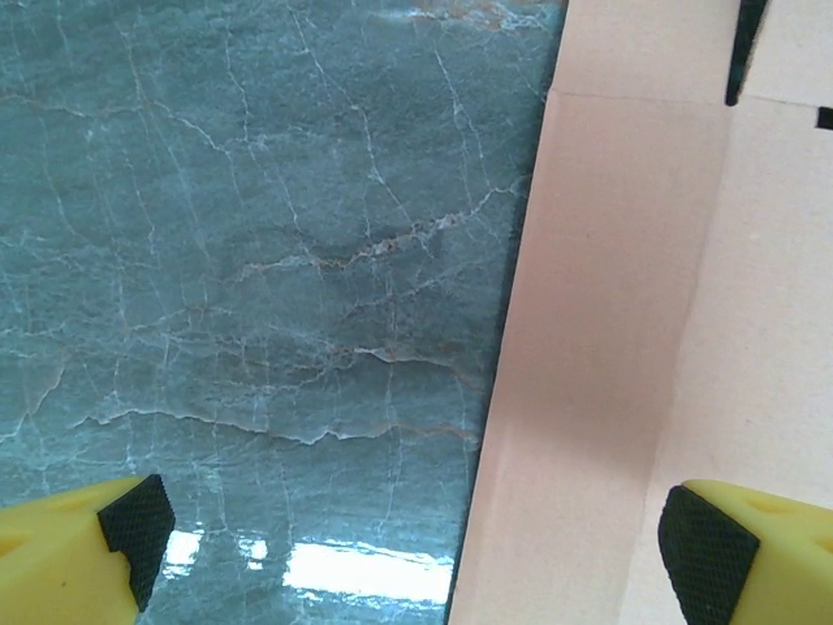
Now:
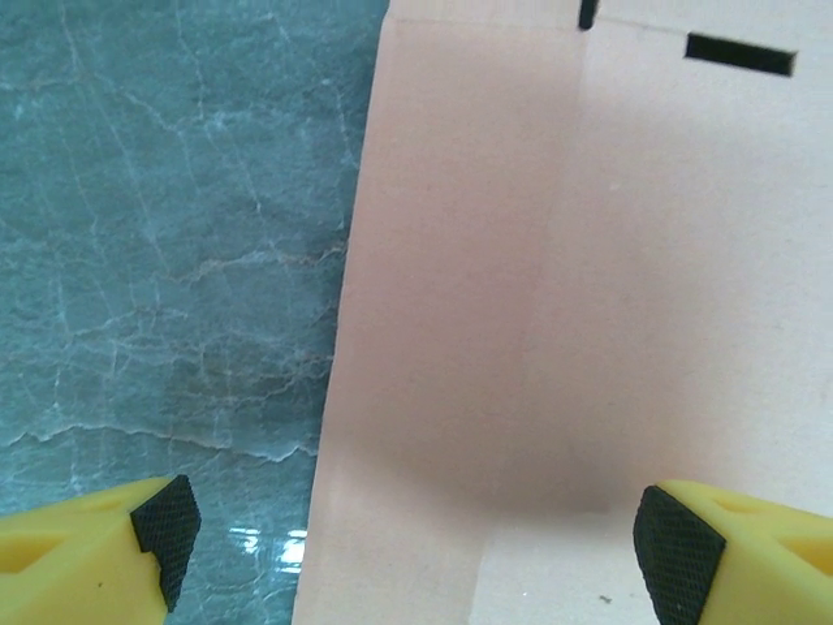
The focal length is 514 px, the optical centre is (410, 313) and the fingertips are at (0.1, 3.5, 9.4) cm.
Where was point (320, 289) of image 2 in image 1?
[349, 289]
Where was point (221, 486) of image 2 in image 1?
[259, 466]
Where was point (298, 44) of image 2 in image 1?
[331, 75]
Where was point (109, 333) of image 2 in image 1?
[163, 329]
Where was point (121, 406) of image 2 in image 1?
[171, 394]
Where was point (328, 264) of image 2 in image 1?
[356, 267]
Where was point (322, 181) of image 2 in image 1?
[351, 194]
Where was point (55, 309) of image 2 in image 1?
[116, 307]
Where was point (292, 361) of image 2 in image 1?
[323, 353]
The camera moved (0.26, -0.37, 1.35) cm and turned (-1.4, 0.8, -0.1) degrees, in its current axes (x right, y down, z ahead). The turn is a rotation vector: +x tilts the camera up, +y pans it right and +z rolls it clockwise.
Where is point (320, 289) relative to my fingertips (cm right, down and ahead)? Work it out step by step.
Same point in image 1: (349, 289)
Lens distortion: small
Corrected for the turn = (349, 289) rotated by (1.4, -0.8, 0.1) degrees = (342, 276)
Disparity in x = 342 - 320 = 22 px
Pixels from centre = 342 - 410 = -68 px
Depth = (focal length * move right - pixels from centre * move ahead) / disparity = (514 * 0.26 - (-68) * 1.35) / 22 = (133.64 - (-91.8)) / 22 = 225.44 / 22 = 10.2 cm
Right of the camera = (x - centre x) * depth / focal length = (320 - 410) * 10.2 / 514 = -1.8 cm
Down from the camera = (y - centre y) * depth / focal length = (289 - 313) * 10.2 / 514 = -0.5 cm
From the fingertips = (right, down, depth) - fingertips = (-1.8, -0.5, 10.2) - (0.1, 3.5, 9.4) = (-1.9, -4.0, 0.8) cm
Would the fingertips close on that exact spot? no
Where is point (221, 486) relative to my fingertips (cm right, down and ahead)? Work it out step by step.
Same point in image 1: (259, 466)
Lens distortion: small
Corrected for the turn = (259, 466) rotated by (1.4, -0.8, 0.1) degrees = (252, 453)
Disparity in y = 453 - 486 = -33 px
Pixels from centre = 453 - 313 = 140 px
Depth = (focal length * move down - pixels from centre * move ahead) / disparity = (514 * (-0.37) - 140 * 1.35) / (-33) = (-190.18 - 189) / (-33) = -379.18 / (-33) = 11.5 cm
Right of the camera = (x - centre x) * depth / focal length = (221 - 410) * 11.5 / 514 = -4.2 cm
Down from the camera = (y - centre y) * depth / focal length = (486 - 313) * 11.5 / 514 = 3.9 cm
From the fingertips = (right, down, depth) - fingertips = (-4.2, 3.9, 11.5) - (0.1, 3.5, 9.4) = (-4.3, 0.4, 2.1) cm
Would the fingertips close on that exact spot? no
